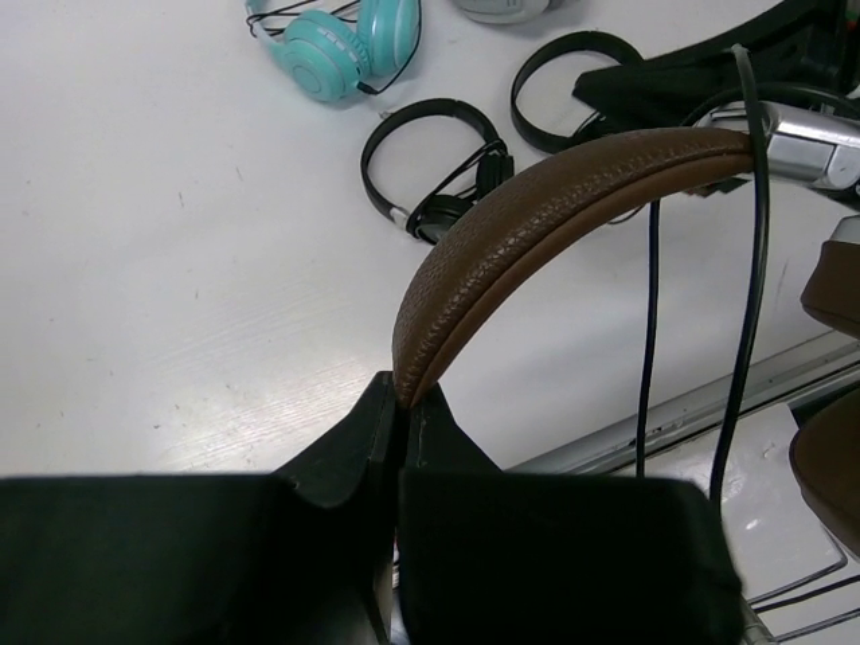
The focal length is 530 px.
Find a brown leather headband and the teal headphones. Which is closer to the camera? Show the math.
Brown leather headband: pixel (589, 184), depth ≈ 10.5 cm
Teal headphones: pixel (327, 57), depth ≈ 49.9 cm
Comparison: 10.5 < 49.9
Closer to the camera: brown leather headband
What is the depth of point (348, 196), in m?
0.548
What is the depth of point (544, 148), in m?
0.546
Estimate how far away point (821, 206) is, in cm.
57.6
